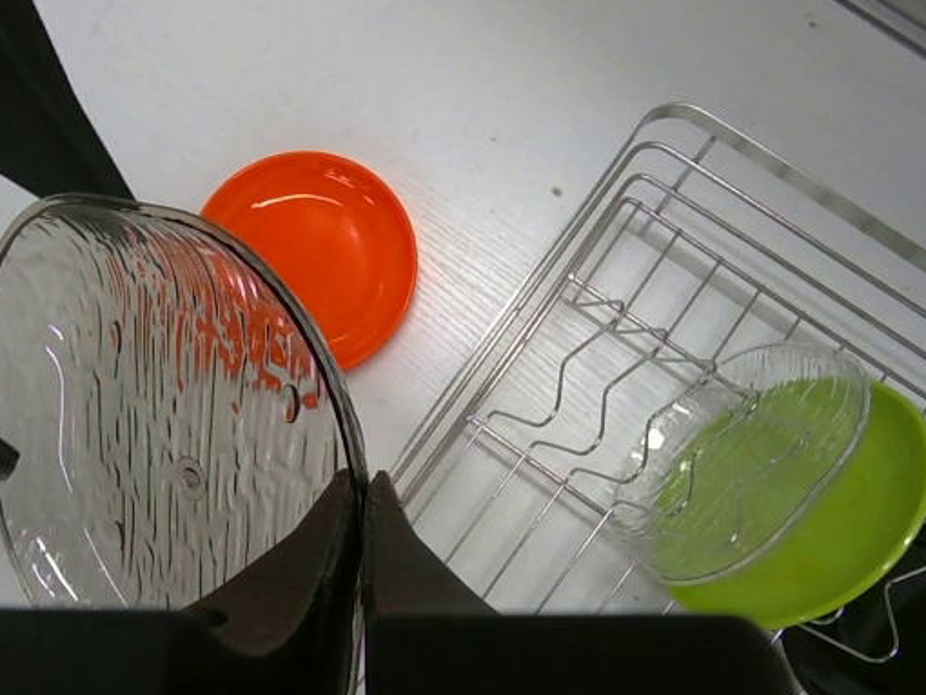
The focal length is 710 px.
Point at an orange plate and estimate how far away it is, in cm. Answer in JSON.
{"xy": [315, 215], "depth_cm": 47.0}
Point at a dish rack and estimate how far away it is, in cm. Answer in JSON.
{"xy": [678, 269], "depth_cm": 45.4}
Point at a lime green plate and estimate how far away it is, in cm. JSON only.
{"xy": [859, 525], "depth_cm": 31.8}
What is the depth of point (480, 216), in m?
0.468
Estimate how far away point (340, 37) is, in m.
0.487
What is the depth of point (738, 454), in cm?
38.9
